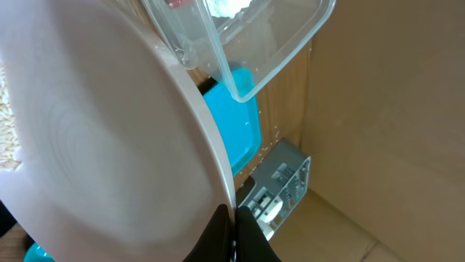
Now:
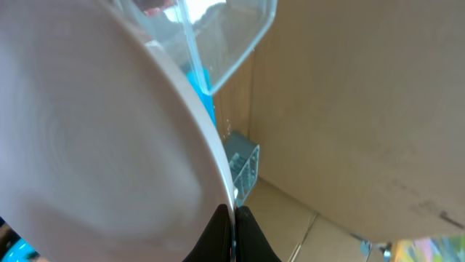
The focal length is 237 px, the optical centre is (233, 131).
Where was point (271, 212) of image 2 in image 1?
[320, 230]
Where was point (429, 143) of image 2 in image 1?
out of view
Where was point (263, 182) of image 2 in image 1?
[313, 195]
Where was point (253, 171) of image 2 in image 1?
[303, 183]
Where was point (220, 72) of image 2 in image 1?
[261, 75]
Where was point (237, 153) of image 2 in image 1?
[284, 164]
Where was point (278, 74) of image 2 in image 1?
[339, 78]
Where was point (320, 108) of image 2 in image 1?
[390, 120]
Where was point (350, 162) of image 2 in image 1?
[426, 189]
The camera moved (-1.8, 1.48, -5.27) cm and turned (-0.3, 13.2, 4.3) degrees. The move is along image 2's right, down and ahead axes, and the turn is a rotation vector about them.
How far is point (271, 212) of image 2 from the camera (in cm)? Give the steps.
Same point in image 1: (320, 230)
Lens distortion: small
Corrected for the turn = (320, 230) rotated by (0.3, -13.2, -4.3) degrees = (268, 219)
Shift in y = 219 - 212 = 7 px, too small to triangulate
Depth ≈ 129.4 cm
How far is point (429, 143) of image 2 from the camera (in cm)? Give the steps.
Same point in image 1: out of view, so can't triangulate
Depth ≈ 54.5 cm
